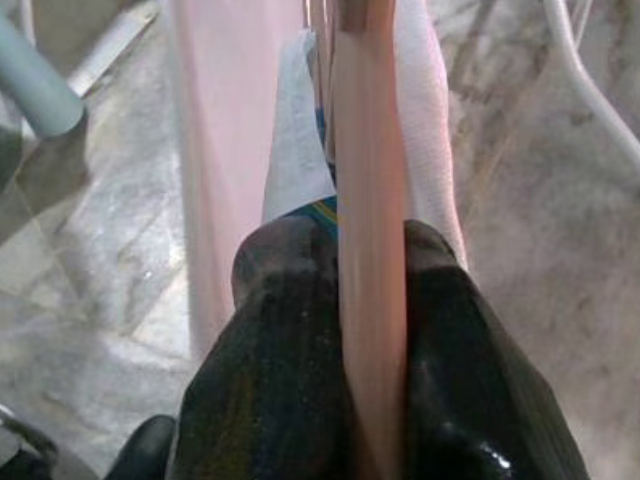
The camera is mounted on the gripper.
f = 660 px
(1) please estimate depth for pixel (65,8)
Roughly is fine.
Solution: approximately 111 cm
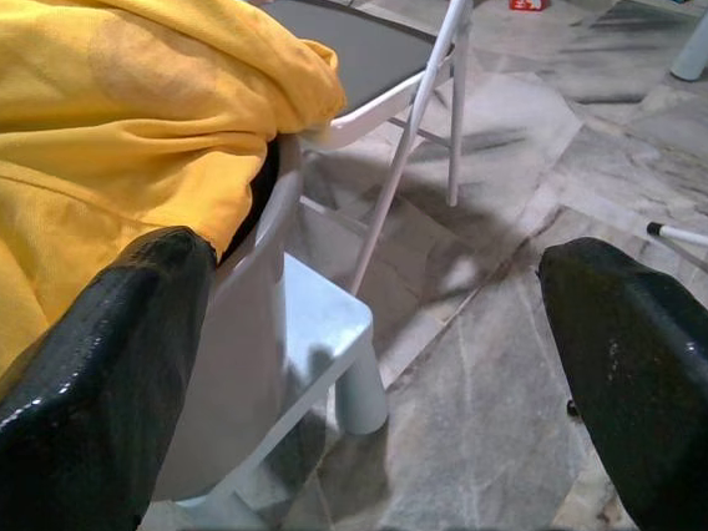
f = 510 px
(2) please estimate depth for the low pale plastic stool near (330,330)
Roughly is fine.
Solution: approximately 61 cm
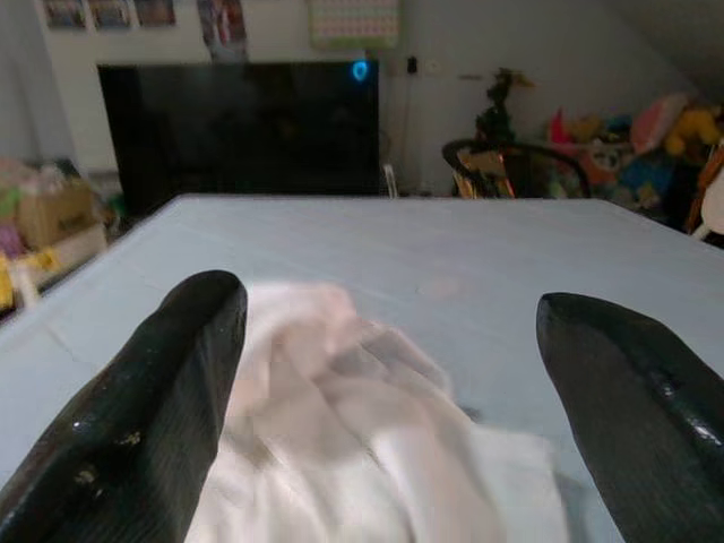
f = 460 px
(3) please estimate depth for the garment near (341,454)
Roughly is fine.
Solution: approximately 22 cm
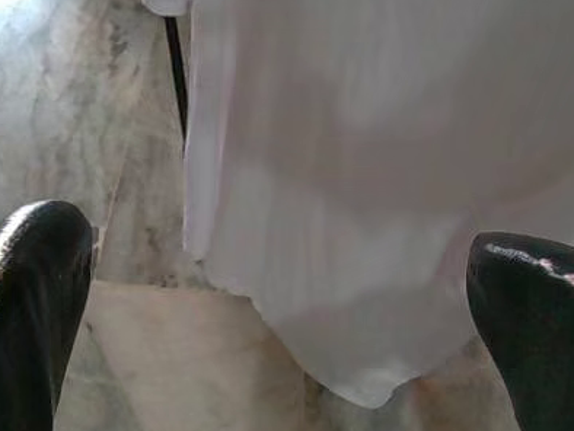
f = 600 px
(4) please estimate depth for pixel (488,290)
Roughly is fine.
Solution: approximately 10 cm
